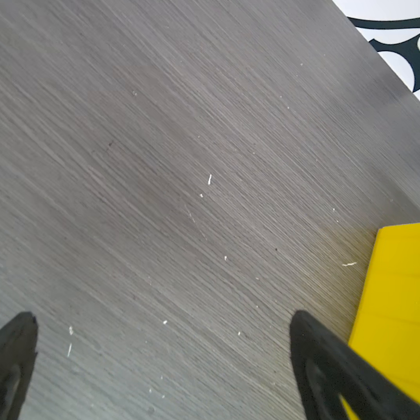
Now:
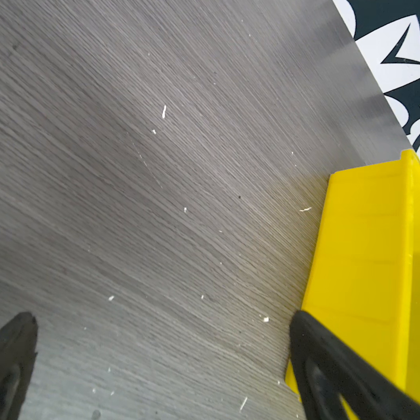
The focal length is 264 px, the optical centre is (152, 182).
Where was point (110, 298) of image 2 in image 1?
[164, 322]
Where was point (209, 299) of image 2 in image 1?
[245, 336]
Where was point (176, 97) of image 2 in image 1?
[219, 167]
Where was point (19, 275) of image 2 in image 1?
[105, 297]
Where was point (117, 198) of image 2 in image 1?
[171, 246]
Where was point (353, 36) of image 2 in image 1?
[411, 88]
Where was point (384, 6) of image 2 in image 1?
out of view
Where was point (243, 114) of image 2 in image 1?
[281, 177]
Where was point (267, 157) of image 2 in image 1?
[305, 213]
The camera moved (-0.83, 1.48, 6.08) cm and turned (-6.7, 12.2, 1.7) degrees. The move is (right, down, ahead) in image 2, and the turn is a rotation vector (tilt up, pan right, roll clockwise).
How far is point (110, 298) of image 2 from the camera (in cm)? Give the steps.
Match in image 1: (164, 322)
Lens distortion: small, but non-square pixels can throw off triangulation
Estimated depth ≈ 14.7 cm
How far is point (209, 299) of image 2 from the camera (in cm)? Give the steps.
Match in image 1: (245, 336)
Lens distortion: small, but non-square pixels can throw off triangulation
Estimated depth ≈ 18.6 cm
